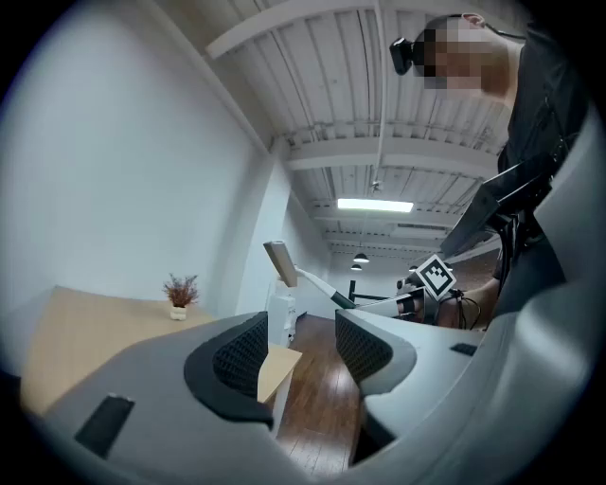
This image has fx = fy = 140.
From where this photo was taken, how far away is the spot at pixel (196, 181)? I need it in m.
0.92 m

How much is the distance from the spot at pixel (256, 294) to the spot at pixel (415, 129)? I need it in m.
2.71 m

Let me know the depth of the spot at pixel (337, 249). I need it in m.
5.19 m

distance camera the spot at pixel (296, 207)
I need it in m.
2.91 m

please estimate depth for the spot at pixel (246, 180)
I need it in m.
1.45 m

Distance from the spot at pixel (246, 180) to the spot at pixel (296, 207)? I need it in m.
1.55 m

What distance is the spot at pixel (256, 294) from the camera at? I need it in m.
1.40 m

